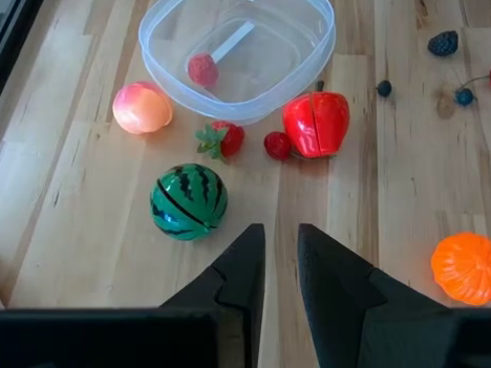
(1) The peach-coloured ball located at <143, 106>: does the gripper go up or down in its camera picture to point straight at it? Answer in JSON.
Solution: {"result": "up"}
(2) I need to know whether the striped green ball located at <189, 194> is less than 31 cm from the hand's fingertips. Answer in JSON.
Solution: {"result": true}
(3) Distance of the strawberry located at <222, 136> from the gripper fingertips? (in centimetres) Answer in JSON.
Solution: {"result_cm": 20.6}
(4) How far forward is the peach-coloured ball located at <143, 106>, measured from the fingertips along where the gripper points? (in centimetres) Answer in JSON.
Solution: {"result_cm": 21.7}
